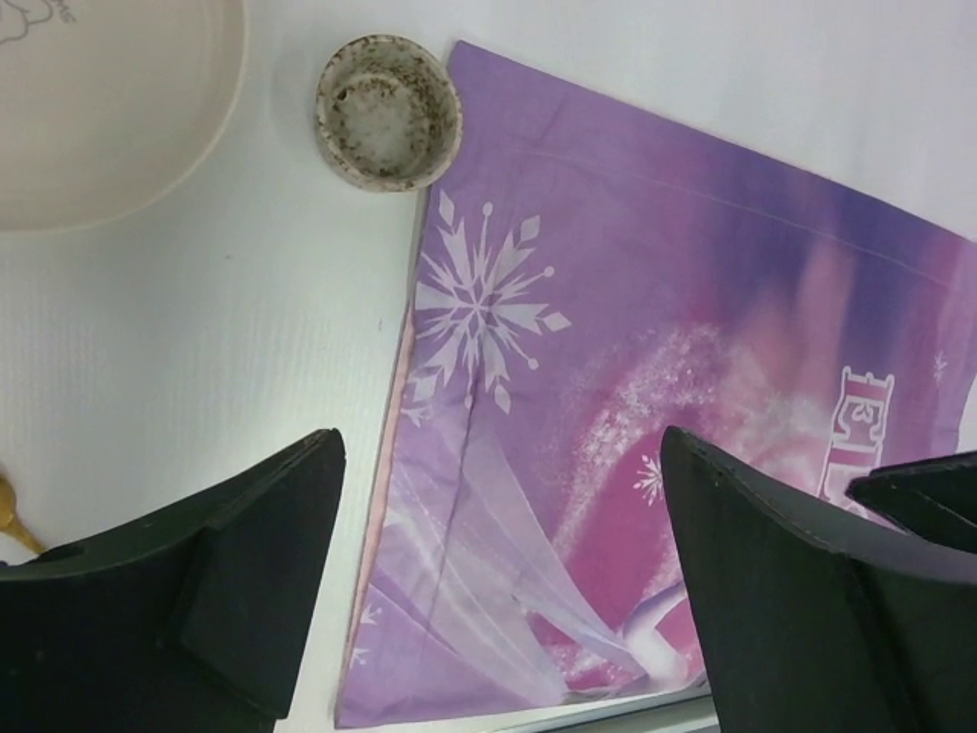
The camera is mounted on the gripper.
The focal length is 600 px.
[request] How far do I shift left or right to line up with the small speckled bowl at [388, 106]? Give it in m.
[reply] Maybe 0.062 m left.
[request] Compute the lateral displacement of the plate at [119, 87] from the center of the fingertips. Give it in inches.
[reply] It's 7.0 in left.
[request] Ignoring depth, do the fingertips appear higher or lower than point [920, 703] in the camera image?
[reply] The fingertips are higher in the camera image.
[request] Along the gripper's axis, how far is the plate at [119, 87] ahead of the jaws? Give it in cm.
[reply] 19.2 cm more.
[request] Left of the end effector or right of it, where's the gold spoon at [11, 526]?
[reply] The gold spoon at [11, 526]? left.
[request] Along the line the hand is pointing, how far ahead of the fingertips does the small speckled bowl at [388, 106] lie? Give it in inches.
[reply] Roughly 9.2 in.
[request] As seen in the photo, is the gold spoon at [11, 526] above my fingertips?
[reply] No.
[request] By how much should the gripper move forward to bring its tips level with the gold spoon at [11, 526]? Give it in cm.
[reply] Approx. 4.0 cm.
